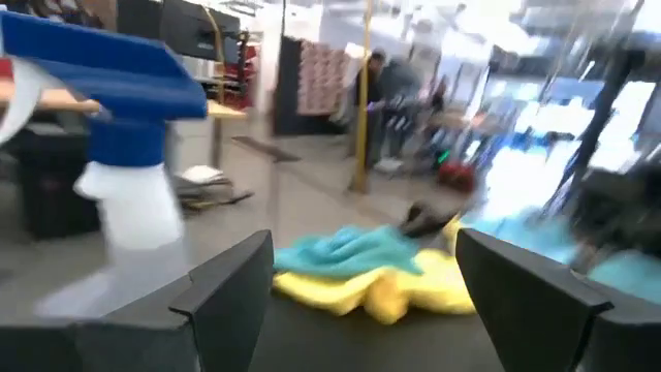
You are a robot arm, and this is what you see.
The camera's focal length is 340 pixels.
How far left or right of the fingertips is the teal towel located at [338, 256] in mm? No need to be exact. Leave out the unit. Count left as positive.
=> 4
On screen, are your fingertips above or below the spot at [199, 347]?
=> above
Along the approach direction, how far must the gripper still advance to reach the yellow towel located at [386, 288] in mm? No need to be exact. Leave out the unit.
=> 277
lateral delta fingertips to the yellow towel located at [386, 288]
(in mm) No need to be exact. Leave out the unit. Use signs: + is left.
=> -60
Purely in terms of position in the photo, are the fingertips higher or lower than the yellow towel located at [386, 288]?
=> higher
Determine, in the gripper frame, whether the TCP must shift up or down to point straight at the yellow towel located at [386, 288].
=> down
